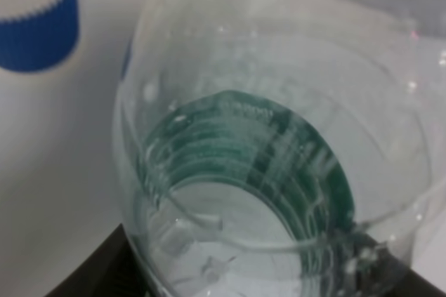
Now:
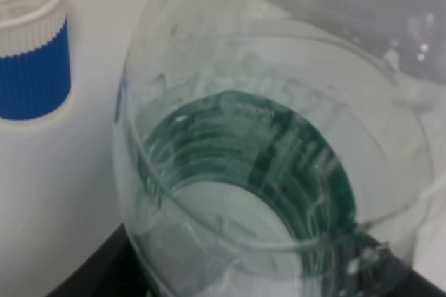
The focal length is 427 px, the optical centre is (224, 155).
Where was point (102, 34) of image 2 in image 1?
out of view
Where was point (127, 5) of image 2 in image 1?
out of view
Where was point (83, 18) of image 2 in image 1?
out of view
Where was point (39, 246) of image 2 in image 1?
[81, 208]
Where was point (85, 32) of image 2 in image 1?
out of view
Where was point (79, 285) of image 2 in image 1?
on the gripper
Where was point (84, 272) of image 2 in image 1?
on the gripper
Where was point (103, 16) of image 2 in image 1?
out of view
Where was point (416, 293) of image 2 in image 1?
on the gripper
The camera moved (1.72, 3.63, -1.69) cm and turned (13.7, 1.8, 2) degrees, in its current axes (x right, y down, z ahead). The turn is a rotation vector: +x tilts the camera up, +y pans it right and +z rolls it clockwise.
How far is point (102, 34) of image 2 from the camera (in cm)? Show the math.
Match in image 1: out of view, so can't triangulate
Depth by eye ≈ 34.2 cm
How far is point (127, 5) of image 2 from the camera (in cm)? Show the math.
Match in image 1: out of view, so can't triangulate
Depth by eye ≈ 37.0 cm
